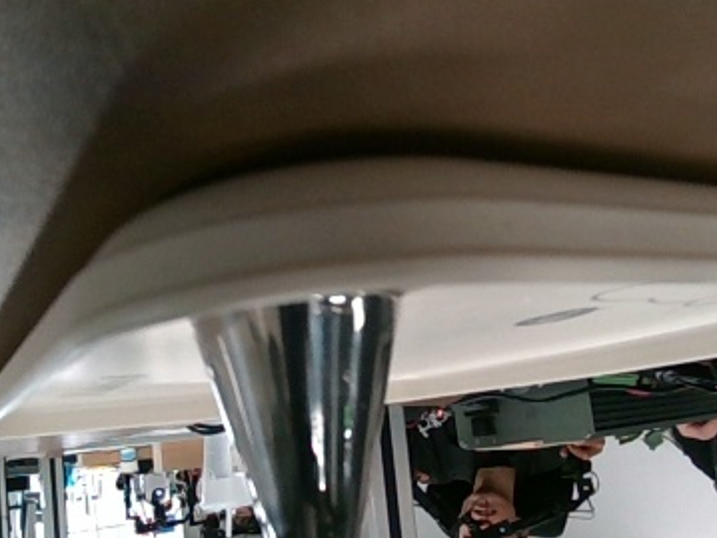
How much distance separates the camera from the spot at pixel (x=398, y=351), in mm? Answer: Depth: 277 mm.
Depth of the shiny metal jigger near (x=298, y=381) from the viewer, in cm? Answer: Close to 10.0 cm.
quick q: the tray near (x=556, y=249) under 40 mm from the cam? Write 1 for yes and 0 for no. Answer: 0
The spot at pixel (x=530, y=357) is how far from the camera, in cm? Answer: 32.3 cm, roughly.
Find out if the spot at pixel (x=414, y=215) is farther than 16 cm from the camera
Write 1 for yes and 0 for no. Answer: 0
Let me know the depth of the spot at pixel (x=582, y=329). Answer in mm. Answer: Close to 253 mm.
